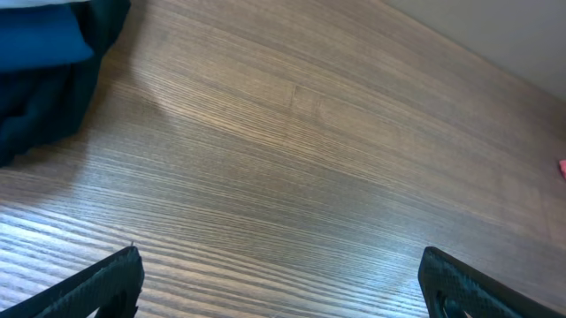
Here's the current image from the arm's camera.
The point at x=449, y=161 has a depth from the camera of 0.434m.
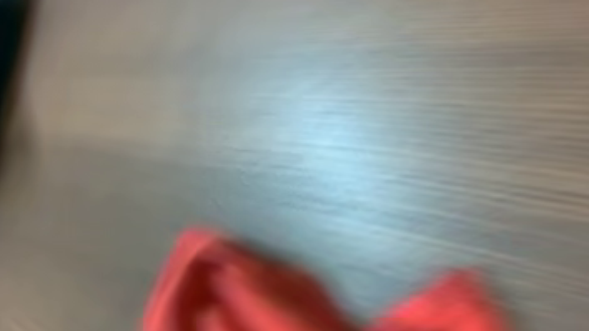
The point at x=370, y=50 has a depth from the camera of 0.241m.
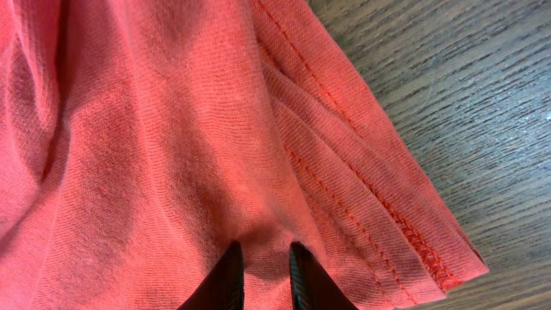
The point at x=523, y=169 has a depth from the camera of 0.079m.
